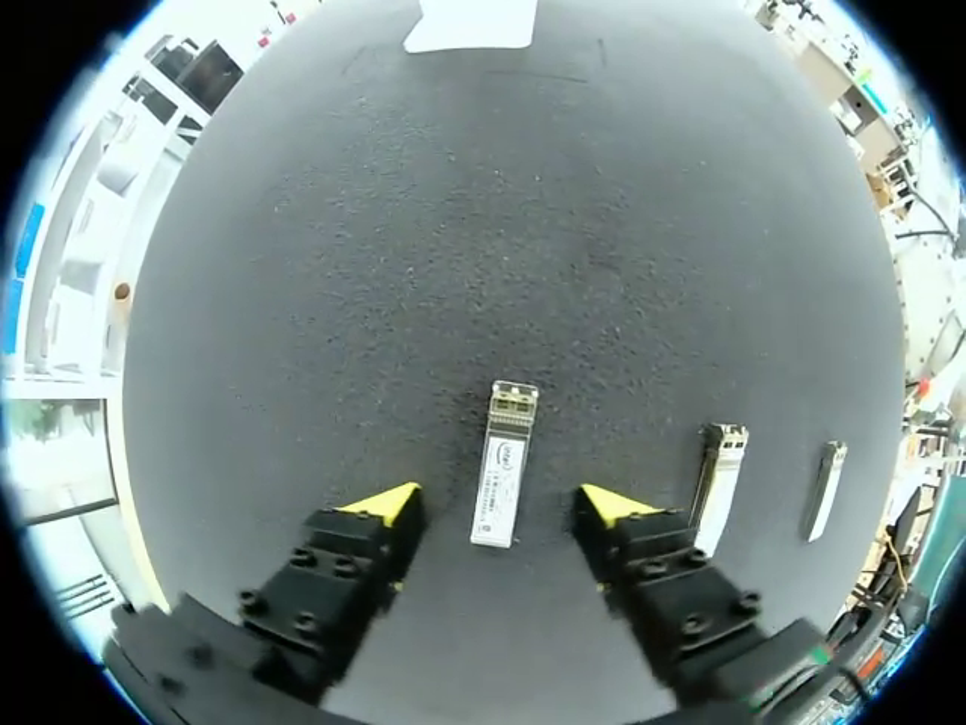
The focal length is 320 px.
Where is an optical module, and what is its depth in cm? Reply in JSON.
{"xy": [501, 484], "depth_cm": 9.7}
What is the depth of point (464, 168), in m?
0.109
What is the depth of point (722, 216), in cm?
10.4
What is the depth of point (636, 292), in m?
0.103
